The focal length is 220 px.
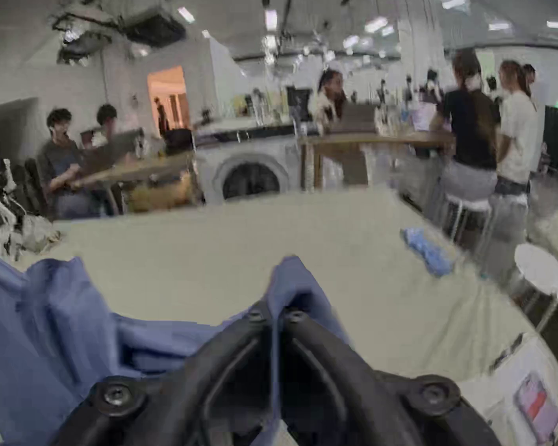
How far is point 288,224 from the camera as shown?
29.32 inches

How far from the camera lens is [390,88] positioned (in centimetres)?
518.7

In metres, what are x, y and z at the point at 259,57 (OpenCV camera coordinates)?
(-0.605, -5.372, 5.961)

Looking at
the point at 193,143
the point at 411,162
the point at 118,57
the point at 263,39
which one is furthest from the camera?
the point at 263,39

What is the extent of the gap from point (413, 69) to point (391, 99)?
1104 mm

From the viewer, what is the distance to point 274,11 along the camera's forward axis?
4.27 metres

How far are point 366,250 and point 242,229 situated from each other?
0.40 meters

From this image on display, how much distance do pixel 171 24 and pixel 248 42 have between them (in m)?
2.95

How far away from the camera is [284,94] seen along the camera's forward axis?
22.080ft

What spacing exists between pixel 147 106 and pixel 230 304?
6600 mm

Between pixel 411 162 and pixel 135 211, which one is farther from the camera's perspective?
pixel 411 162

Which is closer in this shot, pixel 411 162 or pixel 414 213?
pixel 414 213

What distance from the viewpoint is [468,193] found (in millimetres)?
936

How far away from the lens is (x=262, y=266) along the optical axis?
0.57m

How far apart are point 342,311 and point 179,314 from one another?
347 millimetres

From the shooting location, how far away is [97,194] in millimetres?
1350

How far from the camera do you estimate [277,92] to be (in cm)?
666.4

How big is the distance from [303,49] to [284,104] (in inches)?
82.86

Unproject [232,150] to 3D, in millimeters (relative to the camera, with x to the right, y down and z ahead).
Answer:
(-253, -398, 1167)

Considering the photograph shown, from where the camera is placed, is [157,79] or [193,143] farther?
[157,79]

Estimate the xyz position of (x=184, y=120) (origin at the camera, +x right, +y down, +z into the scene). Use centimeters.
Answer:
(-258.1, -277.3, 534.3)

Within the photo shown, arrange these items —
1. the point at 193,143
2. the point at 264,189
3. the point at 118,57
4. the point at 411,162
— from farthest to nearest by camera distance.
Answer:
1. the point at 118,57
2. the point at 411,162
3. the point at 264,189
4. the point at 193,143

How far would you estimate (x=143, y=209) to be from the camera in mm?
1416
